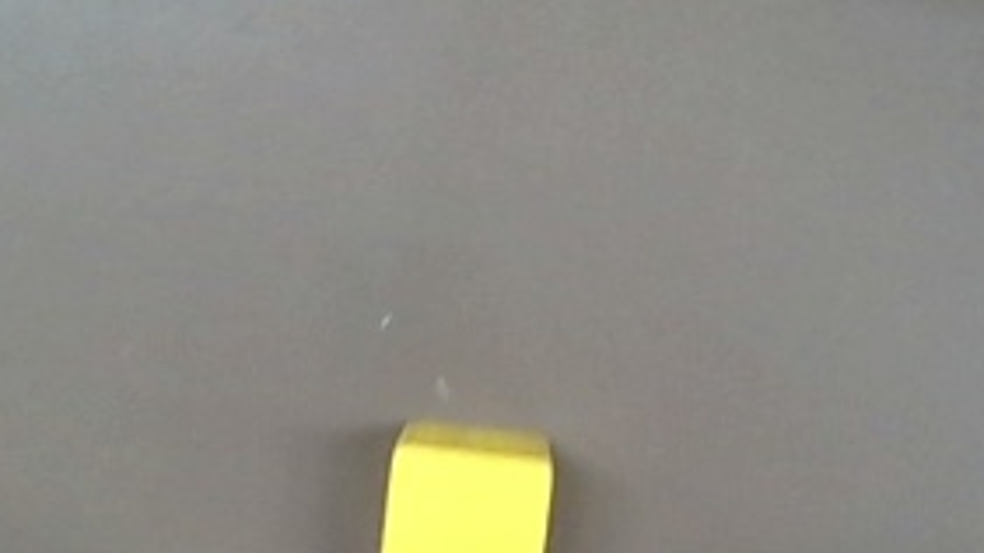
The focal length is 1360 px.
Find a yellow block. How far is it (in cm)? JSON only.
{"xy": [470, 491], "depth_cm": 41.2}
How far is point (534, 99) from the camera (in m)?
0.448
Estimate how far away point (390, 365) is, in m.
0.460
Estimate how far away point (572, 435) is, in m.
0.459
